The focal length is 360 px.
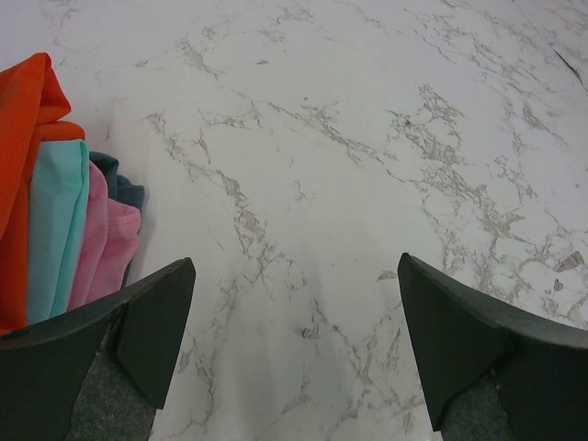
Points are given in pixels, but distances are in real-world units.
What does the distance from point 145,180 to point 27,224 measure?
0.328ft

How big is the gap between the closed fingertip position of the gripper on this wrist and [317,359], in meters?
0.082

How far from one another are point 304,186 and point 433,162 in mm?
104

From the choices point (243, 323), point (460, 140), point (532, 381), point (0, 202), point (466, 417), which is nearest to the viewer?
point (532, 381)

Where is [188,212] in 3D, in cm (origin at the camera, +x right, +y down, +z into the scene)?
(-7.7, -0.6, 25.0)

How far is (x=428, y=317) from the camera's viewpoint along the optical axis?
0.116 m

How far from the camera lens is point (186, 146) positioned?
28.0 cm

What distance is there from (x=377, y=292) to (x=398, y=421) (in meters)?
0.071

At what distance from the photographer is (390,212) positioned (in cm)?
25.6

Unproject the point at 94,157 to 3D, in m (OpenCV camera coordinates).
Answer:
(-0.128, -0.040, 0.223)

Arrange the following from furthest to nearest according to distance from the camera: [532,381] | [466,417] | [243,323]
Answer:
[243,323]
[466,417]
[532,381]

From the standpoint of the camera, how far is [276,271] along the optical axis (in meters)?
0.230

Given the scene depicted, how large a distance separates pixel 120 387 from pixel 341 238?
174 mm

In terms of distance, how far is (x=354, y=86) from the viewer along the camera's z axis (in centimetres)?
32.2

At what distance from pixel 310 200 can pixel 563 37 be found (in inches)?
13.35

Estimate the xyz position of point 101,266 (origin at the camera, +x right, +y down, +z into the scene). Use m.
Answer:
(-0.115, 0.026, 0.207)

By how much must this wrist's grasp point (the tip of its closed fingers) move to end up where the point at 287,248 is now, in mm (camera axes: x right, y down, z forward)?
(-6, -1, 90)

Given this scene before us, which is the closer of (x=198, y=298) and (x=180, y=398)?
(x=180, y=398)

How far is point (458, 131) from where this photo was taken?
29.8cm

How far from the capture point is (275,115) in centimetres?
30.0

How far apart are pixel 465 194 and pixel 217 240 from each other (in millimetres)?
182

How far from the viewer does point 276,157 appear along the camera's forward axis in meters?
0.278

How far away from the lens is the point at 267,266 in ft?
0.760

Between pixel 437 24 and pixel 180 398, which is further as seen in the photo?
pixel 437 24

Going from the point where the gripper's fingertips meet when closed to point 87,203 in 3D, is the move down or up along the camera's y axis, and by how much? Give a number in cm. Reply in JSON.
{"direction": "up", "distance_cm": 2.8}

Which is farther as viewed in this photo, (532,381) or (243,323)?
(243,323)

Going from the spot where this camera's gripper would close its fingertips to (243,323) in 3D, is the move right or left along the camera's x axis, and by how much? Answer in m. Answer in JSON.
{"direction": "left", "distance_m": 0.031}
